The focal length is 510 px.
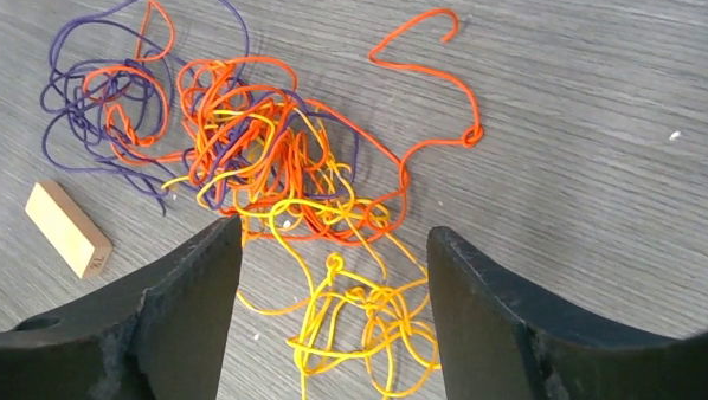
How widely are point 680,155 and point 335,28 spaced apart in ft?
0.518

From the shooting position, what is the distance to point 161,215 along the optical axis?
0.996ft

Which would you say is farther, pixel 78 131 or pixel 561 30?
pixel 78 131

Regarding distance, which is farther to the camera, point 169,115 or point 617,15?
point 169,115

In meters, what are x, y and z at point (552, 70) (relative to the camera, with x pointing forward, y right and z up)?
(0.205, 0.080, 0.052)

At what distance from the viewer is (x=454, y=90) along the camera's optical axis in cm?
22.3

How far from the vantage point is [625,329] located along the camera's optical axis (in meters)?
0.075

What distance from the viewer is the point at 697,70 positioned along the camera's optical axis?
0.183 m

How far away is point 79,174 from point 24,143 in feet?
0.230

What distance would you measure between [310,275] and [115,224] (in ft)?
0.487

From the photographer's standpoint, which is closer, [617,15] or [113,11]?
[617,15]

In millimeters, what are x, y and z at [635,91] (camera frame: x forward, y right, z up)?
(192, 106, 41)

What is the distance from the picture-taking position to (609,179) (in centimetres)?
19.7

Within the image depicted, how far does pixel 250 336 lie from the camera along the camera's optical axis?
275 mm

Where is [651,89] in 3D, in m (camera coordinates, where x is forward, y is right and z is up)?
(0.190, 0.111, 0.041)

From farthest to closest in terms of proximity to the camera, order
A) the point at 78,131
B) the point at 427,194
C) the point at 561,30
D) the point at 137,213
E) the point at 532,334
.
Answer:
the point at 78,131, the point at 137,213, the point at 427,194, the point at 561,30, the point at 532,334

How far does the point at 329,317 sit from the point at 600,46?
169mm

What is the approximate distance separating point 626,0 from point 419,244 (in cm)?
12.8

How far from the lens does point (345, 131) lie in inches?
9.76

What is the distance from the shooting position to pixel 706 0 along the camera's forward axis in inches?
7.13

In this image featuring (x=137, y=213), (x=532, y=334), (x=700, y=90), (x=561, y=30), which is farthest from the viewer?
(x=137, y=213)

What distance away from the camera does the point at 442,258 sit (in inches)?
4.78

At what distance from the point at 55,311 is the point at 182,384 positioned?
26 mm
